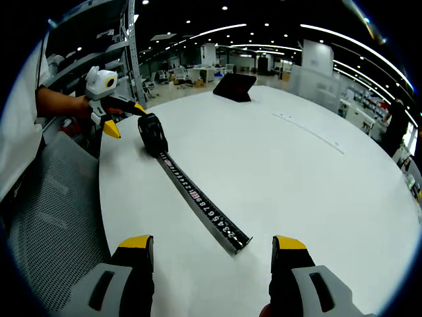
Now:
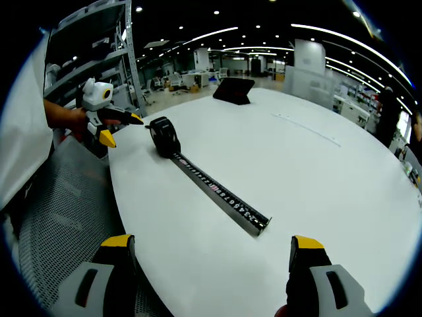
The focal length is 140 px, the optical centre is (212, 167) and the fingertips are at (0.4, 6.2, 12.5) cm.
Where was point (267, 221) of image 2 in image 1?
[247, 240]
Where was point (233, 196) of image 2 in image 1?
[213, 207]
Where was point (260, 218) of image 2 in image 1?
[240, 236]
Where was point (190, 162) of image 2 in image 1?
[175, 163]
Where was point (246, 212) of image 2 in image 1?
[225, 227]
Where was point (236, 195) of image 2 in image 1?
[216, 206]
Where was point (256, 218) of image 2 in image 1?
[235, 235]
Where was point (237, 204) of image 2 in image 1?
[216, 216]
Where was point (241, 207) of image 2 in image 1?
[221, 221]
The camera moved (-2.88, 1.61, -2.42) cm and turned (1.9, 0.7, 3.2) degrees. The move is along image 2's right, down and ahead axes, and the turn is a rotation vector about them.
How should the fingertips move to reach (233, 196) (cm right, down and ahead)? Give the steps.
In image 1: (213, 207)
Lens distortion: small
Without the rotation = (213, 207) rotated by (-1.9, -0.7, -3.2) degrees = (214, 212)
Shift in x = 214 - 233 = -19 px
Pixels from centre = 214 - 212 = 2 px
Depth = (focal length × move right - pixels from centre × move ahead) / shift = (140 × (-2.88) - 2 × (-2.42)) / (-19) = (-403.2 - (-4.84)) / (-19) = -398.36 / (-19) = 21.0 cm
Right of the camera = (x - centre x) × depth / focal length = (233 - 212) × 21.0 / 140 = 3.1 cm
Down from the camera = (y - centre y) × depth / focal length = (196 - 167) × 21.0 / 140 = 4.3 cm
Offset = (right, down, depth) - fingertips = (3.1, 4.3, 21.0) - (0.4, 6.2, 12.5) = (2.7, -1.9, 8.5) cm
Would closing now pinch that exact spot? no
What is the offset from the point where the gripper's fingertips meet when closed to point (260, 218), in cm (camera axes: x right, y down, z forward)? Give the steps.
In image 1: (240, 236)
Lens distortion: too large to triangulate
Depth by eye ≈ 17.5 cm
Right of the camera ≈ 6.5 cm
Down from the camera ≈ 6.9 cm
Offset = (right, down, depth) - fingertips = (6.5, 6.9, 17.5) - (0.4, 6.2, 12.5) = (6.1, 0.7, 5.0) cm
Would closing now pinch that exact spot? no
